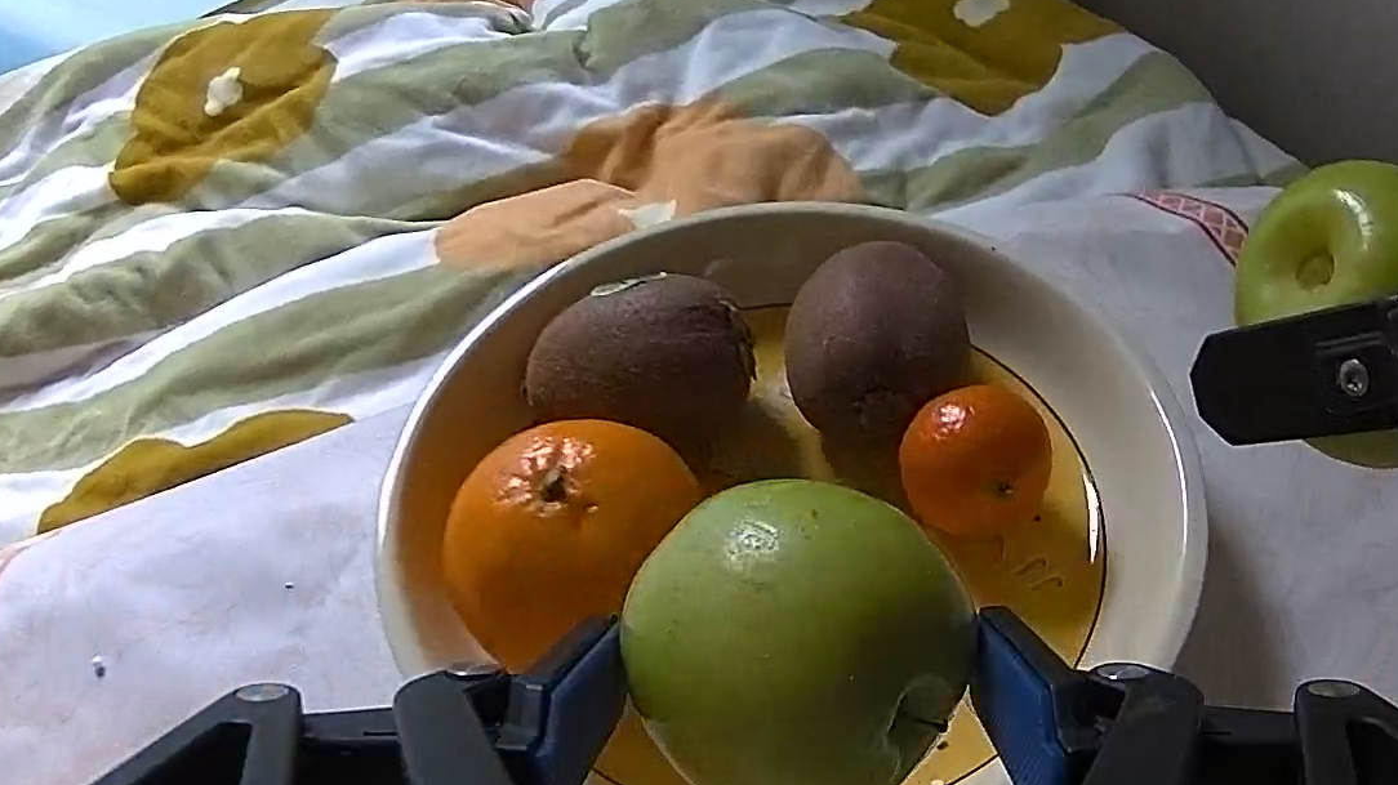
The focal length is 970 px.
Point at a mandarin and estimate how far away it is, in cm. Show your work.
Position in the image: (978, 462)
Opposite edges: (968, 384), (981, 542)
Size in pixels = √((981 - 968)² + (542 - 384)²) = 159 px
True size ≈ 3.8 cm
Depth = focal length × true size / size in pixels = 970 × 3.8 / 159 = 23.2 cm
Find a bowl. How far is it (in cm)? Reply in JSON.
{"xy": [1152, 423], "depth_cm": 23.3}
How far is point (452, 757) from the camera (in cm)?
8.5
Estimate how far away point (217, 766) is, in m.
0.083
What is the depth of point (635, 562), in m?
0.194
